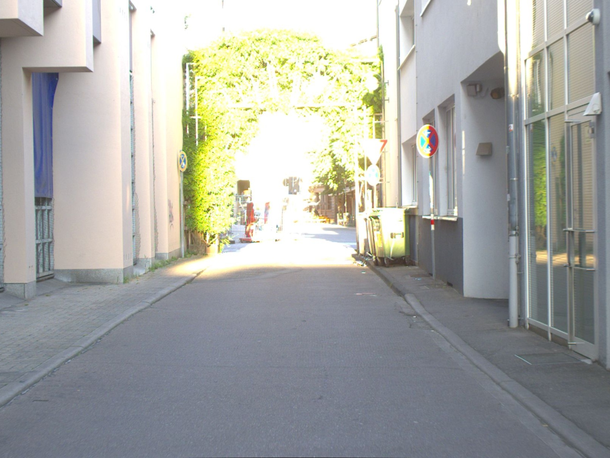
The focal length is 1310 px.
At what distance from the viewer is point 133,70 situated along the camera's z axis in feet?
82.1

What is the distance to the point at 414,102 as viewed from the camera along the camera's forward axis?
3330 centimetres

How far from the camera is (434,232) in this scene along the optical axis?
27291mm

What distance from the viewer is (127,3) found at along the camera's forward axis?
24.8 m

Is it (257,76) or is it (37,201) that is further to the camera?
(257,76)

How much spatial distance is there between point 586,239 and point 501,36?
526cm

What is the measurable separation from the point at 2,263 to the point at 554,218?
30.3 feet

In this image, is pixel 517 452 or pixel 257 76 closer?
pixel 517 452

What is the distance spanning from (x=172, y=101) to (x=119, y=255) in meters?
10.3

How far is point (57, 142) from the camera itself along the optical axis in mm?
23938

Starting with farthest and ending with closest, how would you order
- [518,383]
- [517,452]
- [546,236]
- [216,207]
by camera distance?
[216,207] → [546,236] → [518,383] → [517,452]

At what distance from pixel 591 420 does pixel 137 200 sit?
16863 millimetres

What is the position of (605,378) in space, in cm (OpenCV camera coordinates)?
(262, 129, 1145)

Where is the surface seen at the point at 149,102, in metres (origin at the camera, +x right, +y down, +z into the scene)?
(-3.57, -2.88, 29.95)

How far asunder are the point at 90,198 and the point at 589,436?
17.2 m

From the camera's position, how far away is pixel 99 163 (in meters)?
24.8

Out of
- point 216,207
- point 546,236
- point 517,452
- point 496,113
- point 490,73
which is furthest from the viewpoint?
point 216,207

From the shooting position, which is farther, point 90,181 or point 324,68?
point 324,68

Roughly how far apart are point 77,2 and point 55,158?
380cm

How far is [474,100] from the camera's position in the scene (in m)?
20.4

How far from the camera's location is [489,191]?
2032 cm

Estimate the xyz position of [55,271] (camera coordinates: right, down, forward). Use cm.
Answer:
(-456, 77, 2383)

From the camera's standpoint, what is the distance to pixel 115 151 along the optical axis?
24.8 metres
